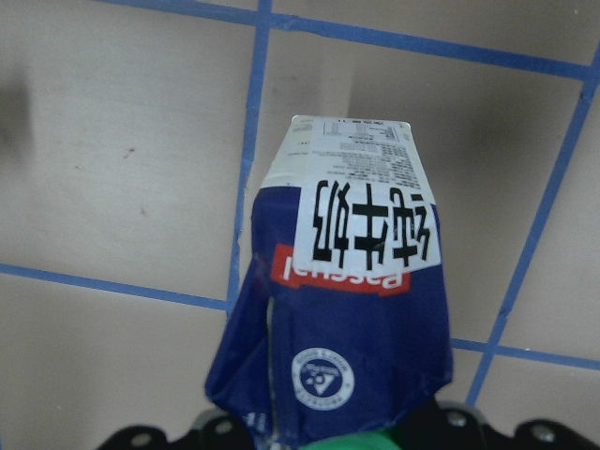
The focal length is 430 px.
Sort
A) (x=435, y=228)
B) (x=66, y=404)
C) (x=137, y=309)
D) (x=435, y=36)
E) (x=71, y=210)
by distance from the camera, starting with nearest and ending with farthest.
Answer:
(x=435, y=228)
(x=435, y=36)
(x=71, y=210)
(x=137, y=309)
(x=66, y=404)

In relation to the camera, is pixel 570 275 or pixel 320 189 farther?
pixel 570 275

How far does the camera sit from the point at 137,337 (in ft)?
1.36

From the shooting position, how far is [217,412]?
118 millimetres

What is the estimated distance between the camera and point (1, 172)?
0.36m

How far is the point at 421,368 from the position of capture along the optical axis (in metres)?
0.12

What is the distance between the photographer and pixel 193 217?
0.36 m

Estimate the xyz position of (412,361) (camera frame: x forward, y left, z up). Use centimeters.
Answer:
(12.5, -3.1, -4.0)

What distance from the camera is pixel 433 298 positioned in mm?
138

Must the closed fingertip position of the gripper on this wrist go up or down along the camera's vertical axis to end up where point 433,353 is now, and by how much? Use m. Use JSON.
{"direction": "up", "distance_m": 0.022}

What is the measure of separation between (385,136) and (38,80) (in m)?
0.28

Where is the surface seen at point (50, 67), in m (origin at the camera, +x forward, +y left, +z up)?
(0.326, 0.193, 0.117)

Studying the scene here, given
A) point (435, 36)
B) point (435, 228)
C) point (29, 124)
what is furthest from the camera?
point (29, 124)

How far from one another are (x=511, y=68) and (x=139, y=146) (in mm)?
286

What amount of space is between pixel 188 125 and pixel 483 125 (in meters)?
0.22

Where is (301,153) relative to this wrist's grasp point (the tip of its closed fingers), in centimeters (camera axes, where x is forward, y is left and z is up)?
(3.8, 1.3, 9.1)

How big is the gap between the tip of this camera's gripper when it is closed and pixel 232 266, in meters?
0.23

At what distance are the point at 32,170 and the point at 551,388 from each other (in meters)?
0.50

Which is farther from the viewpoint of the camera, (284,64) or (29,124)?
(29,124)

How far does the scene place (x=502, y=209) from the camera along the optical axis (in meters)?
0.35

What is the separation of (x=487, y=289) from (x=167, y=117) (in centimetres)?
30.0

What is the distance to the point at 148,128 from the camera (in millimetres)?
339

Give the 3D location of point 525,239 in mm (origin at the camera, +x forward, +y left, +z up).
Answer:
(355, -180, -14)

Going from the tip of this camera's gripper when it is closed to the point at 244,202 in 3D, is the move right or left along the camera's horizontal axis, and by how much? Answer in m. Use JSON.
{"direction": "left", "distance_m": 0.061}

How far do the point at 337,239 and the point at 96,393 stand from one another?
40.6 centimetres

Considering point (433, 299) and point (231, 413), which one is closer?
point (231, 413)

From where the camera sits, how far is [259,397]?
119 mm
